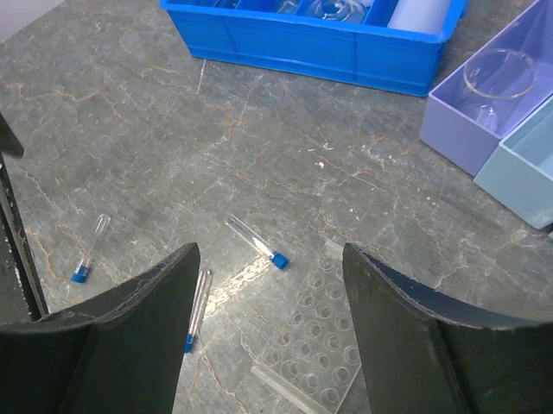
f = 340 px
What's the fingertip-to-target distance if the target is the white squeeze bottle?
Around 34.8 centimetres.

Where does the blue-capped test tube at x=102, y=223 sit laterally compared with the fingertips?
Left by 20.9 centimetres.

How far in the gripper's pointing direction does the blue-capped test tube at x=102, y=223 lie beyond the fingertips?
Around 17.4 centimetres.

